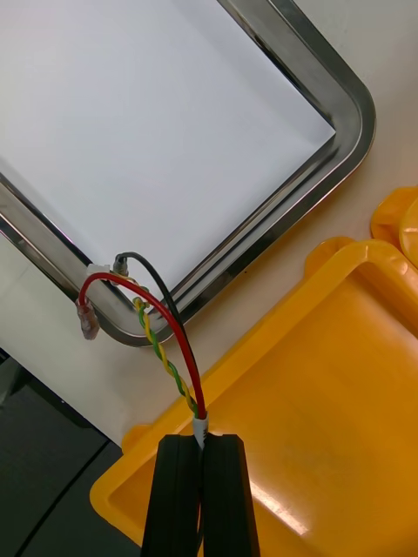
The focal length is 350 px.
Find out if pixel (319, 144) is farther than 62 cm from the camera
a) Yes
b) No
b
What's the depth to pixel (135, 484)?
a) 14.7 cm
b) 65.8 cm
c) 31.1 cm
c
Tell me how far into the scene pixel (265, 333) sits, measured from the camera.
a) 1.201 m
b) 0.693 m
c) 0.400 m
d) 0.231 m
d
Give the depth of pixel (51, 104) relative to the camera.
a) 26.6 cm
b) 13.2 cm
a
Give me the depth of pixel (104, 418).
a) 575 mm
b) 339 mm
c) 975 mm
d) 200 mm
b
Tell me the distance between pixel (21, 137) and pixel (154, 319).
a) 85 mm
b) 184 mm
b
